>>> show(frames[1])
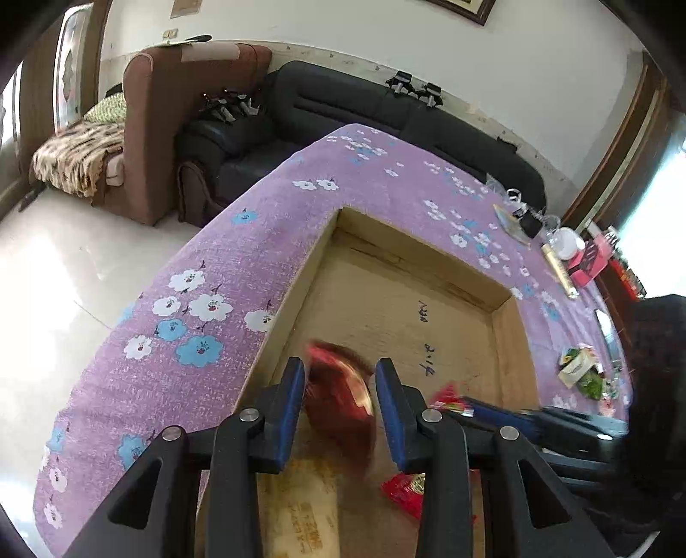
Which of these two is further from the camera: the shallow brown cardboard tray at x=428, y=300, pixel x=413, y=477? shallow brown cardboard tray at x=428, y=300
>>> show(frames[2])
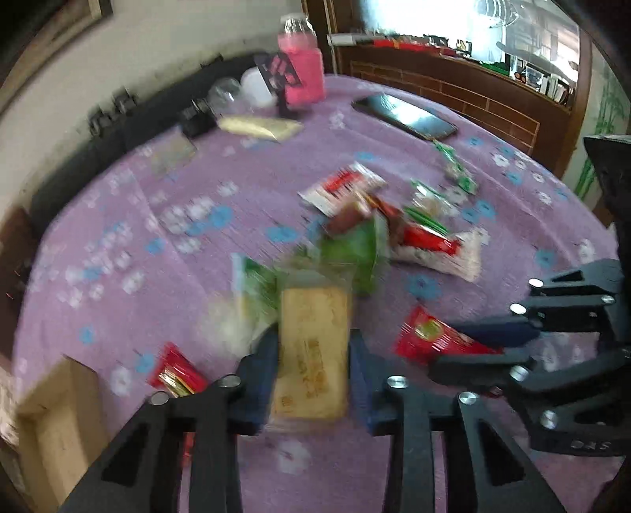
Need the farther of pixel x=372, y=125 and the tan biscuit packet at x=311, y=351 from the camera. pixel x=372, y=125
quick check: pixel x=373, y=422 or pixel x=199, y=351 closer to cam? pixel x=373, y=422
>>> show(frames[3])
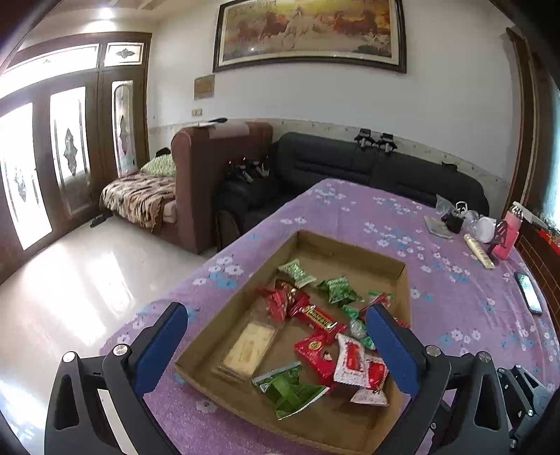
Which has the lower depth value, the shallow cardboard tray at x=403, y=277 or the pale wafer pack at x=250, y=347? pale wafer pack
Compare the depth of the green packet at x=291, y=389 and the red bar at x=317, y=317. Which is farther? red bar
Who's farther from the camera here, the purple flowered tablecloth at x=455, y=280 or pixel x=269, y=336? purple flowered tablecloth at x=455, y=280
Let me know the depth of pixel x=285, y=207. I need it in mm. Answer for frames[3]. 535
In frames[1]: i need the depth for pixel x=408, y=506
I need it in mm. 109
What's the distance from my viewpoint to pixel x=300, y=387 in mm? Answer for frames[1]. 101
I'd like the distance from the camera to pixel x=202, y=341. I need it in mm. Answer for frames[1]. 142
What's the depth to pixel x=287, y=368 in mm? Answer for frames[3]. 185
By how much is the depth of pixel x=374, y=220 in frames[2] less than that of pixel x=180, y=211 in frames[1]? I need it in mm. 992
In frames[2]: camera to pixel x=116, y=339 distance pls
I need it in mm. 154
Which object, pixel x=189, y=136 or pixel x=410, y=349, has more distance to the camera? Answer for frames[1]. pixel x=189, y=136
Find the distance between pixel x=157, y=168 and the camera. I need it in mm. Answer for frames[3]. 2046
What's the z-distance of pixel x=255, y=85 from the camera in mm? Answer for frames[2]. 338
